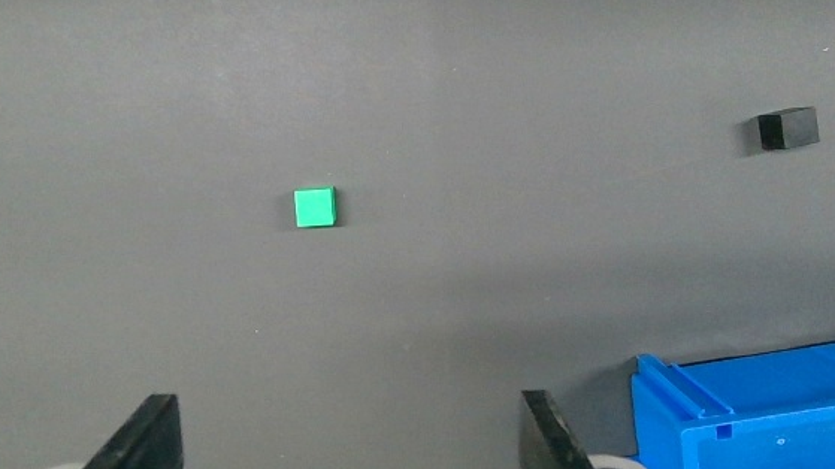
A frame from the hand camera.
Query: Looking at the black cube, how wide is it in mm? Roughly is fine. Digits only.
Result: 52
